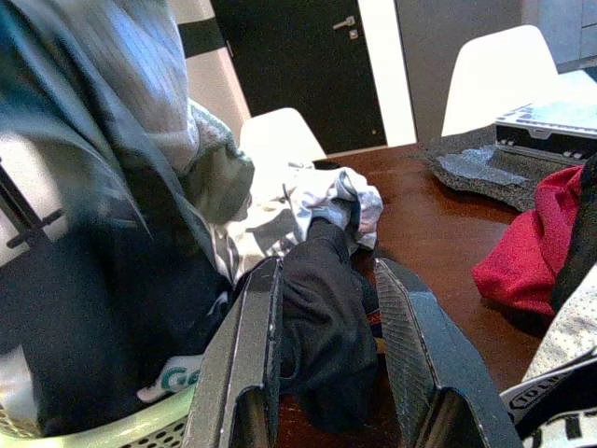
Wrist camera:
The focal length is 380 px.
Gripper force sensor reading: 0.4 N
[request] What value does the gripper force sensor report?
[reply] 0.4 N
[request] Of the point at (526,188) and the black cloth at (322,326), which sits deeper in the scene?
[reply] The point at (526,188).
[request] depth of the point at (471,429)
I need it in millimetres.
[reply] ~63 mm.
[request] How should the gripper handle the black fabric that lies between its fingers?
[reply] It should pinch a fold of the fabric firmly and lift it slowly so that it does not catch on the neighbouring items.
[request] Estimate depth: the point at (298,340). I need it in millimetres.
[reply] ~204 mm.
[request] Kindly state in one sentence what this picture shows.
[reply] The picture shows a gripper positioned over assorted clothing on a brown table, beside a perforated basket.
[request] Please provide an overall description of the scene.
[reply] Several garments and pieces of fabric, including black, white and red ones, lie on a brown table, with a gripper's two fingers in the foreground. A light-coloured perforated basket is at the lower left, and a case rests on a grey mat at the right. White chairs and a dark door are visible in the background.
